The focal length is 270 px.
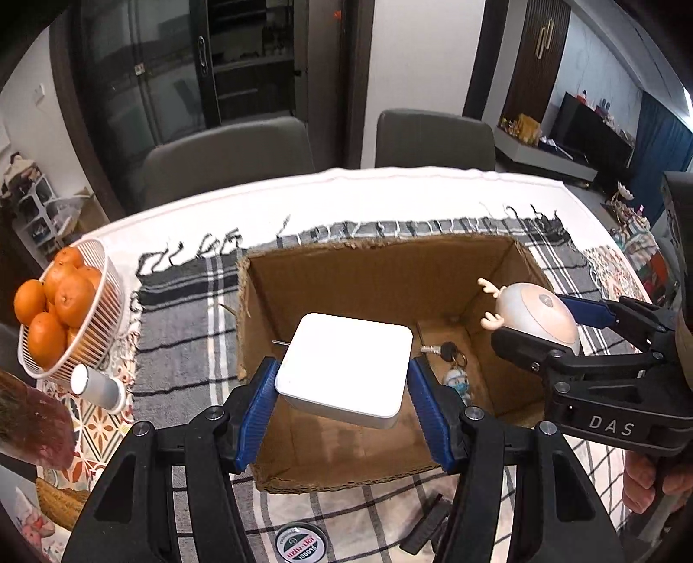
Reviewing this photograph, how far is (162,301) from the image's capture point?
1.041 ft

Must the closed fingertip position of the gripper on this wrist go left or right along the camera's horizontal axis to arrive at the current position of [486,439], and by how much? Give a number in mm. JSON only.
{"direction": "right", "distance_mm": 41}

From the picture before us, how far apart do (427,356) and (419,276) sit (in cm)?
10.7

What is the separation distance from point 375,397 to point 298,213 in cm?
38.2

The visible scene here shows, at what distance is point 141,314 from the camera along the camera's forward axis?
303 millimetres

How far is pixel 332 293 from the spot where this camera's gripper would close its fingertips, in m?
0.098

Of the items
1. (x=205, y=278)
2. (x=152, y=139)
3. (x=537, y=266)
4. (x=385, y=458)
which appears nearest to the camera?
(x=537, y=266)

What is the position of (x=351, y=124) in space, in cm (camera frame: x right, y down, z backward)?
(3.9, -86.6, -116.3)

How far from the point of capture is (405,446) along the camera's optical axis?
23.2 centimetres

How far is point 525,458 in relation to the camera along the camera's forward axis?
56 mm

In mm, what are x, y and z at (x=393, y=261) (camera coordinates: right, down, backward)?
(38, -25, -200)

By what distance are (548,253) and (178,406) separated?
25.90 inches

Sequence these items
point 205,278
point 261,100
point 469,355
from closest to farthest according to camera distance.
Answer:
point 469,355, point 205,278, point 261,100

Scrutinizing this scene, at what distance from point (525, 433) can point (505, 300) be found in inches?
3.90

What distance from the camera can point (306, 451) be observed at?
0.225 metres

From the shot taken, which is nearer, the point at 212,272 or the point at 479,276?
the point at 479,276

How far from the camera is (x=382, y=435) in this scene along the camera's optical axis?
23.7cm

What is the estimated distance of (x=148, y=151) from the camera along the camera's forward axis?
100.5cm

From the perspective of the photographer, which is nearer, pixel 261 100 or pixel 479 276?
pixel 479 276

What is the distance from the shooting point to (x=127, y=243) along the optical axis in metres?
0.384

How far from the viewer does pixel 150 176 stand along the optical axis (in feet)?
1.332

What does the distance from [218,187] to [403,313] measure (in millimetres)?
449

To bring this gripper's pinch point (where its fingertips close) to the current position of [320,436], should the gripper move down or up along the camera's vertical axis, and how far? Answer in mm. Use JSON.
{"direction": "down", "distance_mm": 103}

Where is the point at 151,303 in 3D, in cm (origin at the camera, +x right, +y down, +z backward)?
(-27.8, 1.3, -31.4)

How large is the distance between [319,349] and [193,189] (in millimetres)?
519

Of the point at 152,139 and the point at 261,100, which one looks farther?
the point at 261,100

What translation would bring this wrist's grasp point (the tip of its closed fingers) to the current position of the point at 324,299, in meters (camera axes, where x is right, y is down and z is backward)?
(-0.016, -0.030, -0.096)
